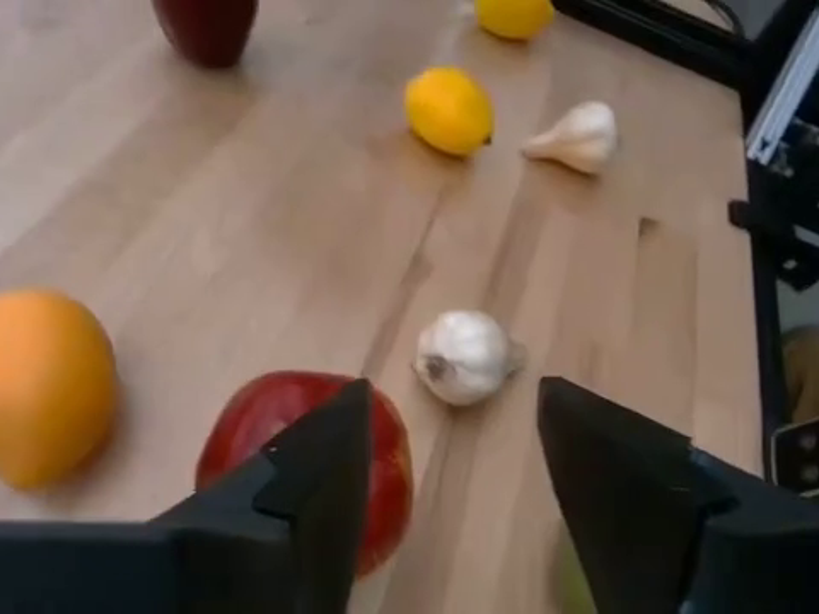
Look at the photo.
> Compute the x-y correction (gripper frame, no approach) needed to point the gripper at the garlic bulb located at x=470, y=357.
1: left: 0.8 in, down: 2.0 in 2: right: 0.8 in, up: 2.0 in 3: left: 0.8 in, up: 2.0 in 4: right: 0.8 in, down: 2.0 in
4
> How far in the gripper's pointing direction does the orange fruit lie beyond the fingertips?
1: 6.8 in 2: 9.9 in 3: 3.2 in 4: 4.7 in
3
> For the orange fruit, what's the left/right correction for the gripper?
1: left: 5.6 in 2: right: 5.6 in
1
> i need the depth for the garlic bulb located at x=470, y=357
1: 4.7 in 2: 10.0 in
2
